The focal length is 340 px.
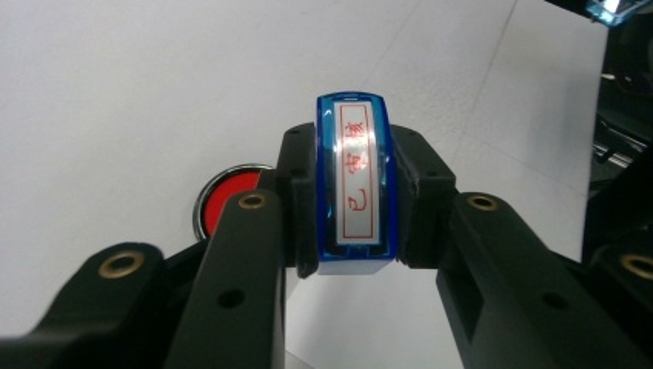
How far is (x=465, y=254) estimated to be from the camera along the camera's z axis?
71mm

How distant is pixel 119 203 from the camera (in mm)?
203

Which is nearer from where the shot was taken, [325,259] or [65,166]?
[325,259]

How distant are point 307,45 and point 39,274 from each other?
24.8 cm

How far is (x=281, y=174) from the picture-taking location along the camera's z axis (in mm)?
87

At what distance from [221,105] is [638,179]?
16.33 inches

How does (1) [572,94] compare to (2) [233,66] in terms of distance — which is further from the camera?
(1) [572,94]

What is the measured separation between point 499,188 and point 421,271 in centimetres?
9.7

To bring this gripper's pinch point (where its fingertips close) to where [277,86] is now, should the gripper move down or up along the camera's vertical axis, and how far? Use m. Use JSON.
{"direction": "up", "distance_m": 0.073}

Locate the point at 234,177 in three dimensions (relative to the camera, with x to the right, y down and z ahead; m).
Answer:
(-0.057, -0.004, 0.210)

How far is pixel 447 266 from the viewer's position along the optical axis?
0.08m

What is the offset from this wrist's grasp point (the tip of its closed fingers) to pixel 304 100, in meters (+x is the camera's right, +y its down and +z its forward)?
(-0.022, -0.061, 0.155)

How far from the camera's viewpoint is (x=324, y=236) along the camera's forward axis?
0.10 meters

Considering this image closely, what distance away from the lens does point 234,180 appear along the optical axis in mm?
209

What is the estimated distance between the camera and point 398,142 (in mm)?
104

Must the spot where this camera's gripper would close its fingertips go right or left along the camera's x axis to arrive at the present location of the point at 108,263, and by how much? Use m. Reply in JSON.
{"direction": "left", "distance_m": 0.045}

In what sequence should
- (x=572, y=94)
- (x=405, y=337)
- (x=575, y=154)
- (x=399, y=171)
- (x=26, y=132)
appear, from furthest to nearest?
(x=572, y=94) > (x=575, y=154) > (x=26, y=132) > (x=405, y=337) > (x=399, y=171)

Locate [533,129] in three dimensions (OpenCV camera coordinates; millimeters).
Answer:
(179, -48, 288)

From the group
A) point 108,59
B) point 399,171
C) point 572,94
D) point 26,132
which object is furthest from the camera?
point 572,94

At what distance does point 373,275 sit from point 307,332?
5.2cm

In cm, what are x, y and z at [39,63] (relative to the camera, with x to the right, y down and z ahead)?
(-20.9, -8.8, 24.2)

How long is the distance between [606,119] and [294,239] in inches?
32.58

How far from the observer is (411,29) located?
32.5 centimetres

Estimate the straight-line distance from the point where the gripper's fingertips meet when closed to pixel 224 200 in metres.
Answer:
0.12

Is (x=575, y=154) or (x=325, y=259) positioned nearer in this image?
(x=325, y=259)

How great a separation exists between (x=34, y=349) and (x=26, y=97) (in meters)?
0.26

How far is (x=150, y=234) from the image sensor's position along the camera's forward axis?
197 mm
